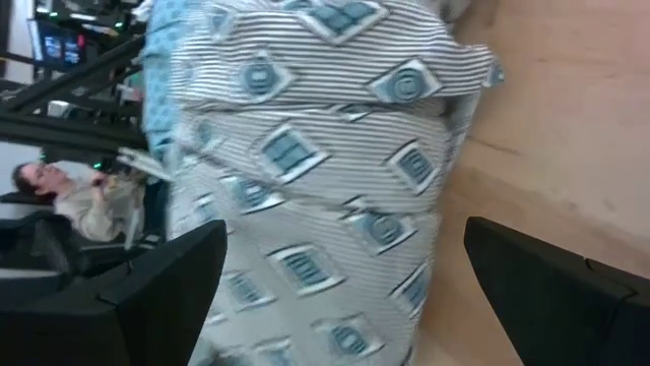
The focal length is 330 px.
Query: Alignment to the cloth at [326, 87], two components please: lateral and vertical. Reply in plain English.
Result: Translate 9 millimeters to the left and 46 millimeters up.
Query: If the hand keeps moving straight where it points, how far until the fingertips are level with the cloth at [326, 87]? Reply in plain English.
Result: Something like 14 millimeters.
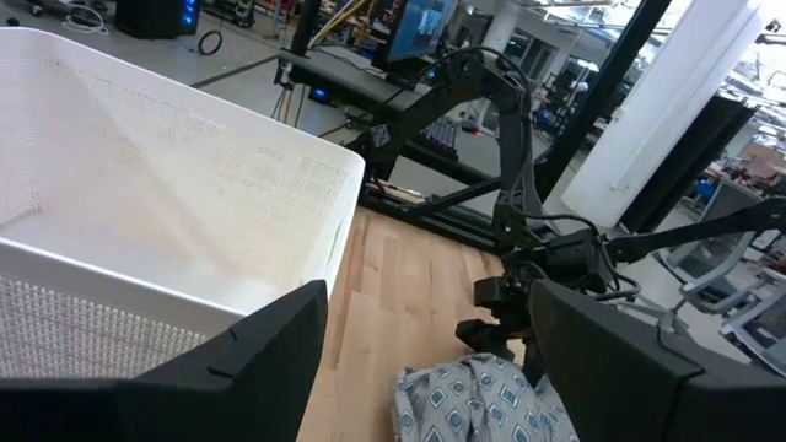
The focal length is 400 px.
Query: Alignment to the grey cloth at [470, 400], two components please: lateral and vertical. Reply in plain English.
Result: Translate 62 millimeters to the right and 237 millimeters down.
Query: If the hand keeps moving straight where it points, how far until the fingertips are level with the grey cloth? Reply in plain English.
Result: Something like 208 millimeters.
